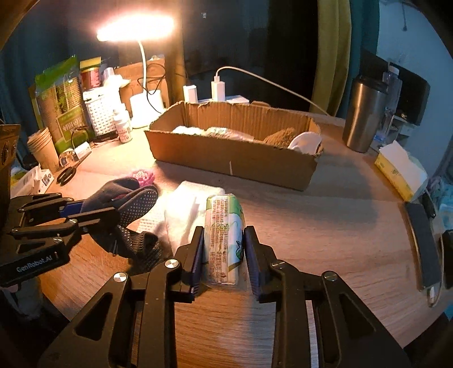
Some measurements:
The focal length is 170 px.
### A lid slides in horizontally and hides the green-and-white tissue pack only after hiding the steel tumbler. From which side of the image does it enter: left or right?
Right.

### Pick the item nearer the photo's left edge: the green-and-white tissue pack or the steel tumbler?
The green-and-white tissue pack.

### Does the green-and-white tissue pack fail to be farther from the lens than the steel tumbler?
Yes.

